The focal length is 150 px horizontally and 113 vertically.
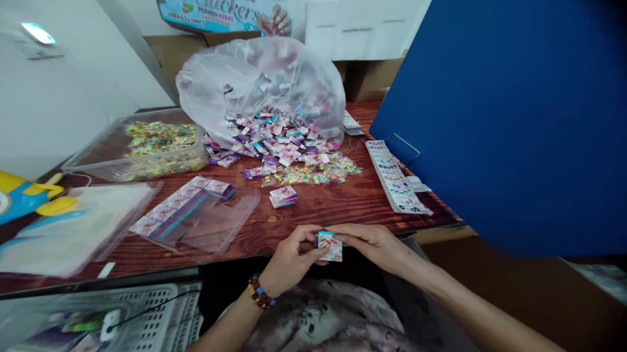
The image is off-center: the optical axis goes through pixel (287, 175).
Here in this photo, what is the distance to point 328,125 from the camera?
56.4 cm

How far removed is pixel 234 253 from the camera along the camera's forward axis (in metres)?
0.327

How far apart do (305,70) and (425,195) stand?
63.7 cm

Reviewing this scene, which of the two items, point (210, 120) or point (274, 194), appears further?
point (210, 120)

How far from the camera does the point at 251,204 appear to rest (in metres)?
0.420

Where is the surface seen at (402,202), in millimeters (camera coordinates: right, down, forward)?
(279, 88, 375)

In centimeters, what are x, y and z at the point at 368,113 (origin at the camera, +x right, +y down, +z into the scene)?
(42.8, -43.5, 81.9)

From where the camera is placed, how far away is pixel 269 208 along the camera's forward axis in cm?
40.8

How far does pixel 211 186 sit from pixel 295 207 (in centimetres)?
23.6

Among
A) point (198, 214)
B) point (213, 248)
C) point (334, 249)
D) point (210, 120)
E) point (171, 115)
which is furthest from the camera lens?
point (171, 115)

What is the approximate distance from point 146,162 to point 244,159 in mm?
353

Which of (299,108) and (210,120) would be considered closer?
(210,120)

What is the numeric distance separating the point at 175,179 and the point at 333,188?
0.519m

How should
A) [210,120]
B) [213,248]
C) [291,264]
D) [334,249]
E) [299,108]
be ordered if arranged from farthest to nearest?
[299,108] > [210,120] > [213,248] > [334,249] > [291,264]

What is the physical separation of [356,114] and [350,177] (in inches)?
22.56

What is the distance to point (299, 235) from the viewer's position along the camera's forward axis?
0.847 ft

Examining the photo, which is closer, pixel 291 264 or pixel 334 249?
pixel 291 264

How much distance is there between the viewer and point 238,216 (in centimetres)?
39.7

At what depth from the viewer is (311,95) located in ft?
1.738

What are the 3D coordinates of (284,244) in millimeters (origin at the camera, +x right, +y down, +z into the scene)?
(-4, 153, 253)

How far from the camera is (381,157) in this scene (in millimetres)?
500

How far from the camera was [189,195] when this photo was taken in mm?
395

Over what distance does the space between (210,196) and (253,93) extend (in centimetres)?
53.0
